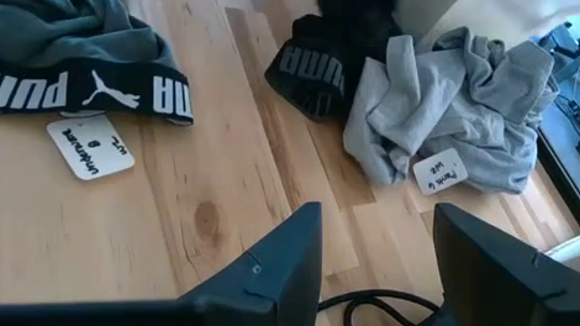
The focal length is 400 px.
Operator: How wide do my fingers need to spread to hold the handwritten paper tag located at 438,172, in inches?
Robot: about 1.4 inches
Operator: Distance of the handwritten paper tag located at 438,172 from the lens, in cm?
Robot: about 40.8 centimetres
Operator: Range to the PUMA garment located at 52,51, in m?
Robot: about 0.257 metres
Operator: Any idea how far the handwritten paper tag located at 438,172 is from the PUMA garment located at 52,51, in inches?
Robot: about 13.1 inches
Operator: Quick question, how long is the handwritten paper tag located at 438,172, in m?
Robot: about 0.051 metres
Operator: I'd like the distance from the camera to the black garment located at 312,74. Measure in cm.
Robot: about 36.6 centimetres
